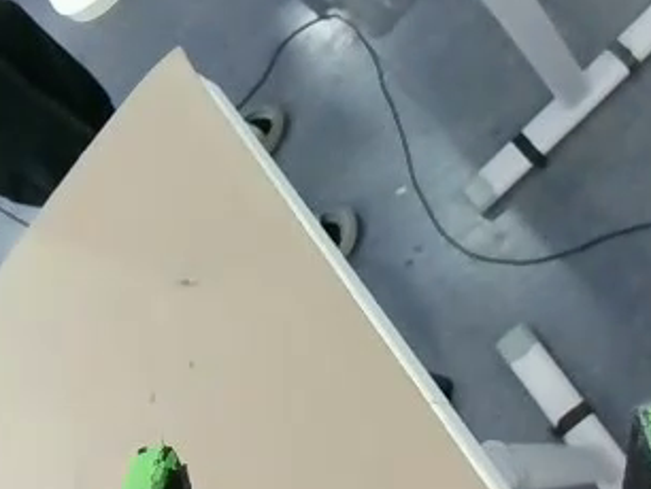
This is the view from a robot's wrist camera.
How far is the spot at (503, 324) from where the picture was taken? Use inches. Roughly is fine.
Somewhere near 48 in.

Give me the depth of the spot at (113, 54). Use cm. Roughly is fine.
The depth is 197 cm.

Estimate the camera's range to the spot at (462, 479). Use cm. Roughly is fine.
Maybe 30 cm.

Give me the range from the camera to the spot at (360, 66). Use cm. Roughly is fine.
It's roughly 149 cm from the lens.

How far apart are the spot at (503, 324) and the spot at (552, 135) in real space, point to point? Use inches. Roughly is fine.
roughly 13 in

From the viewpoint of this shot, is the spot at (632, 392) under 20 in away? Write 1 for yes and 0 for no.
0

